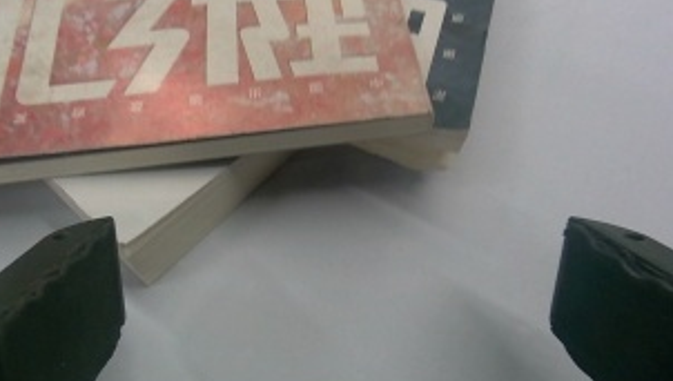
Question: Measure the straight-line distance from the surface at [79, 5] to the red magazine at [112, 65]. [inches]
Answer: About 0.9in.

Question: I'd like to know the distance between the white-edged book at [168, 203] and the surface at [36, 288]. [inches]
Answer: About 1.7in.

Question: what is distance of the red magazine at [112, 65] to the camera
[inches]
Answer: About 4.3in.

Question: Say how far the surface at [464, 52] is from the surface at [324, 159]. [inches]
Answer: About 1.8in.

